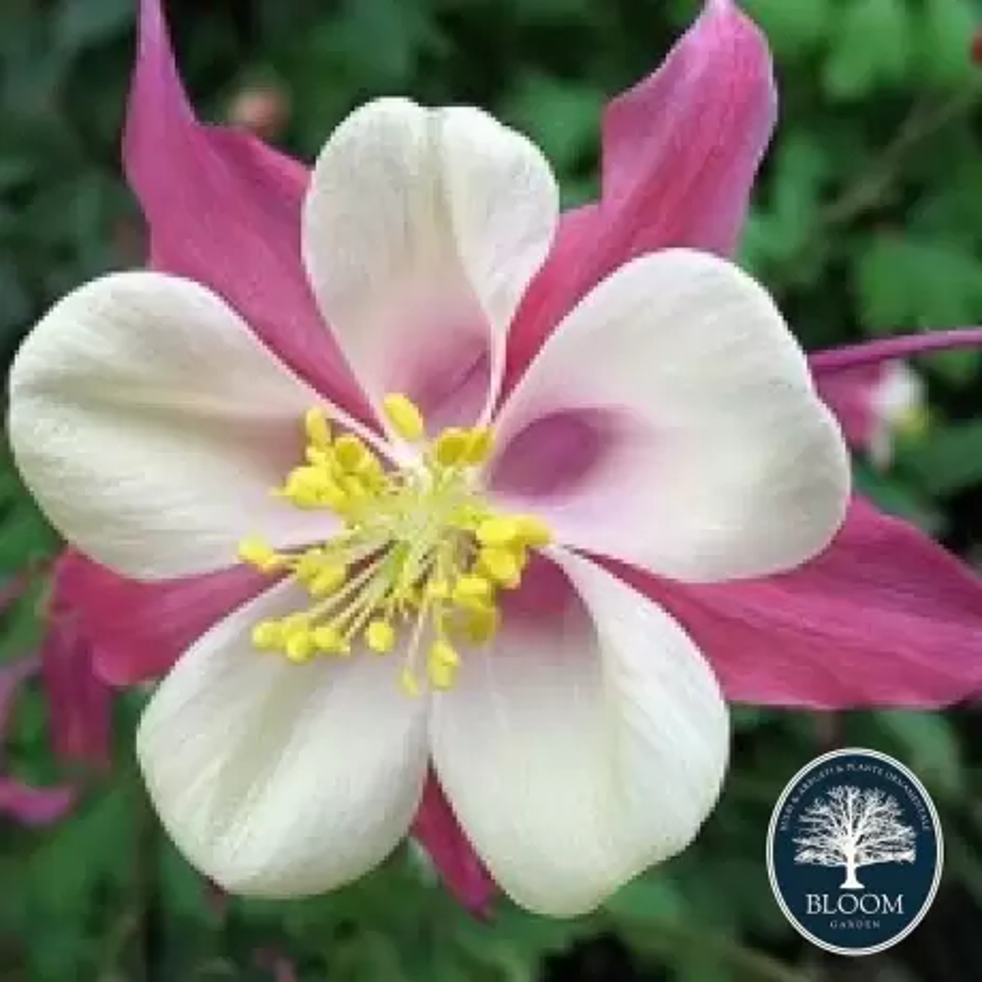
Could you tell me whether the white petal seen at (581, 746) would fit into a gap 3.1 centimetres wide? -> Yes.
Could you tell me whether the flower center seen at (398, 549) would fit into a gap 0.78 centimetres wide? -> No.
